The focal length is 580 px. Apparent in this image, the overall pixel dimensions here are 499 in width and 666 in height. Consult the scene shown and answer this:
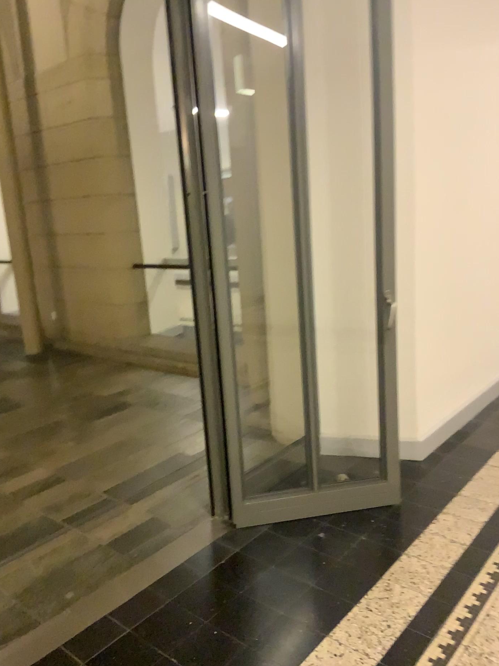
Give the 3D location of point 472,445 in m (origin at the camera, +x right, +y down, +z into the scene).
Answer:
(1.31, 0.66, 3.41)

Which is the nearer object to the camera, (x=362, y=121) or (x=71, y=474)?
(x=362, y=121)

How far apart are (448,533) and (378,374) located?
761 mm

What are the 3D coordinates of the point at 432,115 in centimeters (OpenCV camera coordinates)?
(104, -123, 327)

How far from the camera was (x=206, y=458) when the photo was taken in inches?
111

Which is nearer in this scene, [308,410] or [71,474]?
[308,410]

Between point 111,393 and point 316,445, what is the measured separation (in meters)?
2.58

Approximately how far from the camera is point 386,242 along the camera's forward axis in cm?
260

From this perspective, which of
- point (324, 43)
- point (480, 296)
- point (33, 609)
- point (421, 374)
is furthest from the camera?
point (480, 296)

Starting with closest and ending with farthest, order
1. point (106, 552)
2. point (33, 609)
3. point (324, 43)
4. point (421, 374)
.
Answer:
point (33, 609) < point (106, 552) < point (324, 43) < point (421, 374)

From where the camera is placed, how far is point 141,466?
3497 millimetres

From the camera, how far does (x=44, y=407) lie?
15.8ft

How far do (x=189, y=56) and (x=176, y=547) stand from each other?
215 cm

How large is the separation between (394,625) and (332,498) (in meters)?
0.78

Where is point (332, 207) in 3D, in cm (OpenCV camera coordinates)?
(44, -66, 303)

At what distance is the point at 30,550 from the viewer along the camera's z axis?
8.83 feet

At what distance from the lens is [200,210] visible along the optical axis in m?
2.50

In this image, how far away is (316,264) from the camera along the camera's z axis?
110 inches

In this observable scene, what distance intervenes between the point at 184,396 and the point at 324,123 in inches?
101

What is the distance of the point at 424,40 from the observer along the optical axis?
3.27 m

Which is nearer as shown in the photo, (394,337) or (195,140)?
(195,140)

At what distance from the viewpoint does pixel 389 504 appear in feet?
9.29

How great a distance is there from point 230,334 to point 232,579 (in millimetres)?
1029
